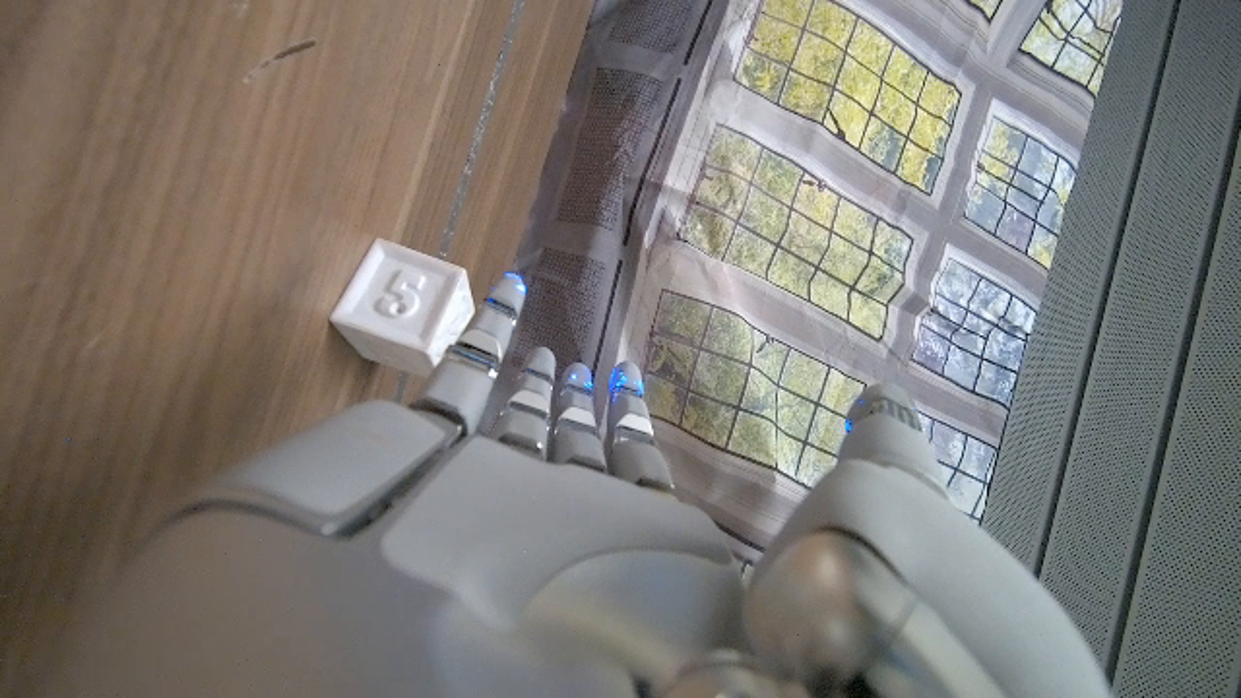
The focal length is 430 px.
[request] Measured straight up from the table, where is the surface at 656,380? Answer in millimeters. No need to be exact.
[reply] 237
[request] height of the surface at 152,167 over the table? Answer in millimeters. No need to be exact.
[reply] 0
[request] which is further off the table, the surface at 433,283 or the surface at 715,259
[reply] surface at 715,259
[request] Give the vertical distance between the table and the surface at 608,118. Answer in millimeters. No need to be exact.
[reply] 69
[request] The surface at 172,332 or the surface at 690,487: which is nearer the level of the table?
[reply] surface at 172,332
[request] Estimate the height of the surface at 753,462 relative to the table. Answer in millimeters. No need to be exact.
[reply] 383
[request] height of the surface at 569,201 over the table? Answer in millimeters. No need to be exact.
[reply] 50
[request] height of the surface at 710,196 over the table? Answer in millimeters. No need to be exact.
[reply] 230
